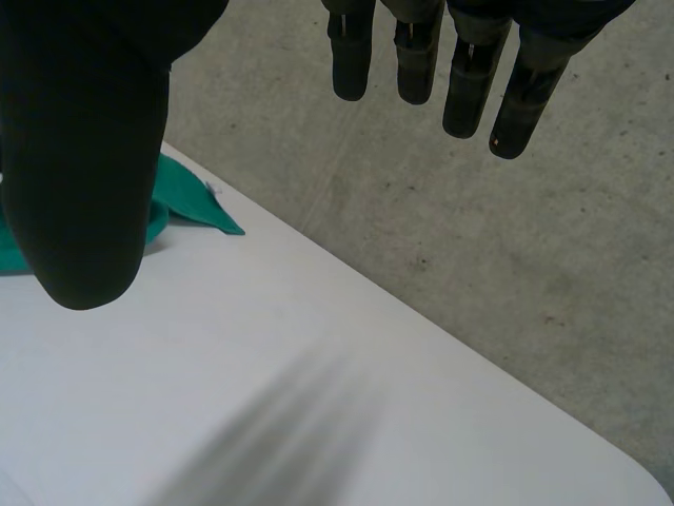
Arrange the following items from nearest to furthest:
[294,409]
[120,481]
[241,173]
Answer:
1. [120,481]
2. [294,409]
3. [241,173]

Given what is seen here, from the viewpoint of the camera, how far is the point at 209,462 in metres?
0.288

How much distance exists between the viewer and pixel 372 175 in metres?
0.674

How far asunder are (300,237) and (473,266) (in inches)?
11.37

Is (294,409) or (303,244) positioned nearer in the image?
(294,409)

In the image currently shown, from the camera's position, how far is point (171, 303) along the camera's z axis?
1.374ft

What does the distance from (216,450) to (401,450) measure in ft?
0.575

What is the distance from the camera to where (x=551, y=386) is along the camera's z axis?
0.623 meters

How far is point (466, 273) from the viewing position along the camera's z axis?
64.2 centimetres

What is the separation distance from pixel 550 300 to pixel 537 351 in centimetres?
8.1

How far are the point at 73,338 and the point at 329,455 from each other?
0.744 ft

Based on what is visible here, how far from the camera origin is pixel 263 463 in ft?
1.003

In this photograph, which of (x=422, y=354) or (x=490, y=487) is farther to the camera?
(x=422, y=354)

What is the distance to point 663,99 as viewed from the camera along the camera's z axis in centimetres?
51.0

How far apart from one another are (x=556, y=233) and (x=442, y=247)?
0.160 m

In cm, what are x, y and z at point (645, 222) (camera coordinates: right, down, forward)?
(41.0, -3.5, 54.0)

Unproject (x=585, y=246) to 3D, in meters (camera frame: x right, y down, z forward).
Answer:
(0.349, -0.005, 0.572)

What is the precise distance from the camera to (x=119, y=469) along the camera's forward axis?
10.17 inches

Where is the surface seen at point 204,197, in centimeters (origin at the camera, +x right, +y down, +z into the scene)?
(-19.9, -8.0, 64.2)

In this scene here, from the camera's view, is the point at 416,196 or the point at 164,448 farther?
the point at 416,196

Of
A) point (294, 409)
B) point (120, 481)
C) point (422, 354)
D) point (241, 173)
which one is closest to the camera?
point (120, 481)

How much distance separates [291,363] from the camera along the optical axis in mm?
418

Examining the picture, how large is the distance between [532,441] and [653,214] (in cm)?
33.1
